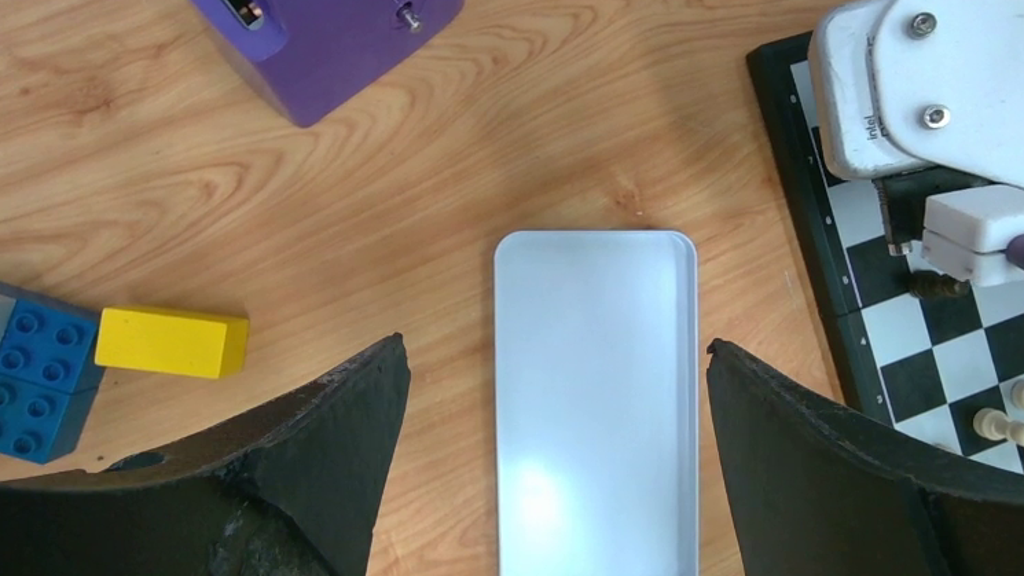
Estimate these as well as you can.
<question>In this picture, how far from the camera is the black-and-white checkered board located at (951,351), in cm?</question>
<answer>Along the camera's viewing axis, the black-and-white checkered board located at (951,351) is 31.1 cm out.</answer>
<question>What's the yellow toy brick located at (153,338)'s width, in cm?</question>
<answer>A gripper closing on the yellow toy brick located at (153,338) needs an opening of about 2.7 cm.</answer>
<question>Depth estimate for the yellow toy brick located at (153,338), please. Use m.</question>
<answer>The range from the camera to the yellow toy brick located at (153,338) is 0.249 m.</answer>
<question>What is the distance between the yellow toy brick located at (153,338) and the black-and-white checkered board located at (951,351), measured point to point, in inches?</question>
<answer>The black-and-white checkered board located at (951,351) lies at a distance from the yellow toy brick located at (153,338) of about 15.1 in.</answer>
